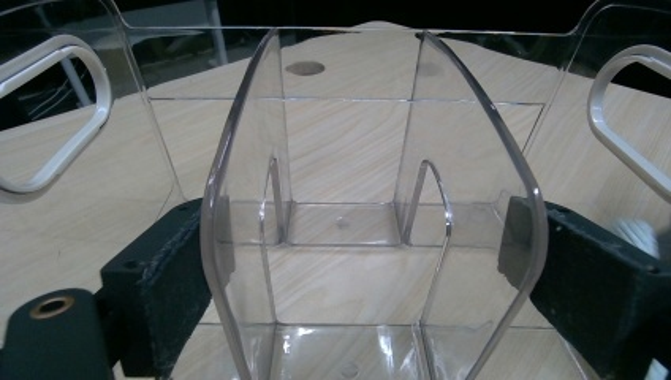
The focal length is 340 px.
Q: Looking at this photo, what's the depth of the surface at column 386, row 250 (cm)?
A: About 21.9 centimetres
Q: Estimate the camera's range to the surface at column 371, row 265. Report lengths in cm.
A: About 21.6 centimetres
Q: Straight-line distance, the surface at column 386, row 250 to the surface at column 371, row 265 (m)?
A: About 0.014 metres
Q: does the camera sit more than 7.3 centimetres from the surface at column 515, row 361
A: Yes
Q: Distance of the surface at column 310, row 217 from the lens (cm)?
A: About 24.1 centimetres
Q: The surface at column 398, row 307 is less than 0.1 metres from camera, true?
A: No
